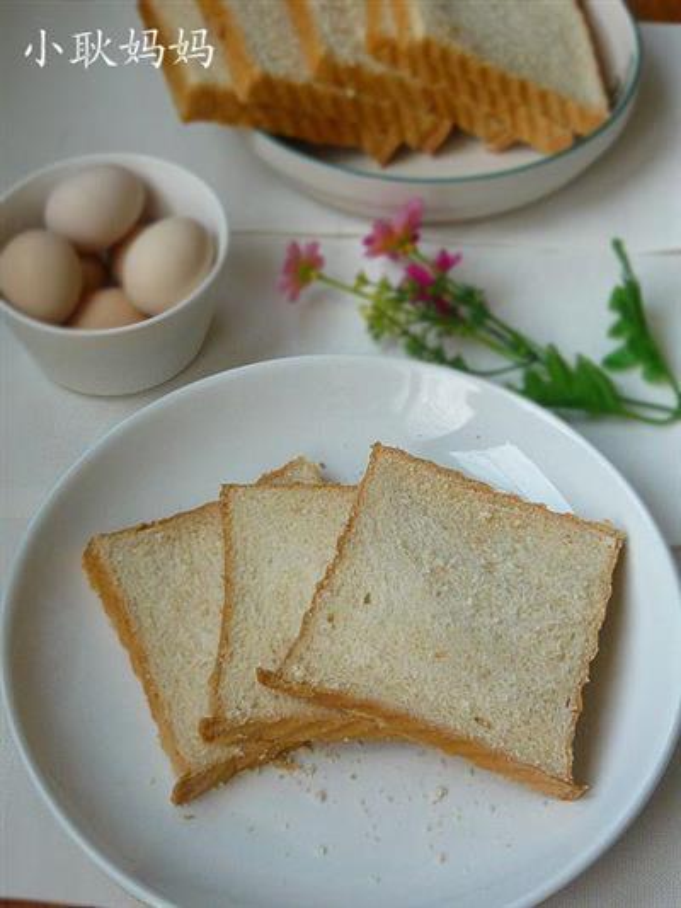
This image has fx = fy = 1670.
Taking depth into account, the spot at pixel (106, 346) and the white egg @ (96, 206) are 73 mm apart.
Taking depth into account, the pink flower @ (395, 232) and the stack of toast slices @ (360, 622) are 214 mm apart.
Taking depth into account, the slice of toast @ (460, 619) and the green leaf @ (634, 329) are 194 mm apart.
